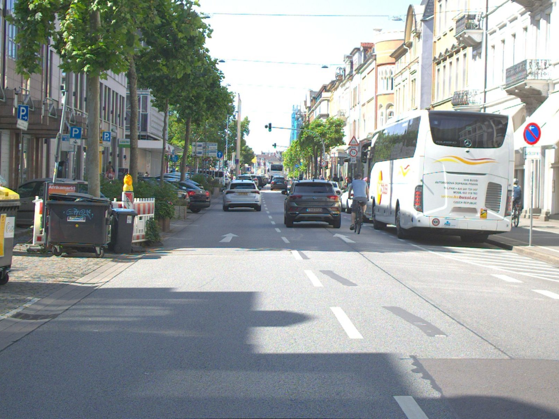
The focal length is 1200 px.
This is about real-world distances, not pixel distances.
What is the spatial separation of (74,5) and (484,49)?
4175 centimetres

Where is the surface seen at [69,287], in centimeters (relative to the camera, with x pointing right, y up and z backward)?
(-299, -110, -1696)

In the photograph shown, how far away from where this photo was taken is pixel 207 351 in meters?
10.6

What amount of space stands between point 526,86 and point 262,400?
45.0 meters

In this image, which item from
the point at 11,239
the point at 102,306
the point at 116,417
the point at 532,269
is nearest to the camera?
the point at 116,417

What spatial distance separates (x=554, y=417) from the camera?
25.1 feet

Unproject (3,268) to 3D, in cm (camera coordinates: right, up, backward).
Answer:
(-385, -82, -1666)

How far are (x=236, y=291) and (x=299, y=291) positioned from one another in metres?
0.89

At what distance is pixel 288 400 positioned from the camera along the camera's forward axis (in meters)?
8.15

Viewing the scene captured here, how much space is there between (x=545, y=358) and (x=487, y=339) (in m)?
1.13

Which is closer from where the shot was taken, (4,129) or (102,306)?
(102,306)

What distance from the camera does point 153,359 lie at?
10.1 m

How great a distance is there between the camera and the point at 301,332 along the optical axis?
471 inches

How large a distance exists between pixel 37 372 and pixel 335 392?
8.26 ft

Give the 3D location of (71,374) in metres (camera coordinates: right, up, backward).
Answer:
(-1.62, -1.27, -9.27)

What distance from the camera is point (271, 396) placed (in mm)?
8313

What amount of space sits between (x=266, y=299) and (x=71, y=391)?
7.02 m

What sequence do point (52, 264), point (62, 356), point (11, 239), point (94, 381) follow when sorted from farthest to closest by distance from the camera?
point (52, 264), point (11, 239), point (62, 356), point (94, 381)

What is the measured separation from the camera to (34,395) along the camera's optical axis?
837 centimetres

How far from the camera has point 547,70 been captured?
51.4 m

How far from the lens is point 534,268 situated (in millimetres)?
22719

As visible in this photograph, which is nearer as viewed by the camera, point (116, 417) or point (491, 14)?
point (116, 417)

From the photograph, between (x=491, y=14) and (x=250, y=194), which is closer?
(x=250, y=194)
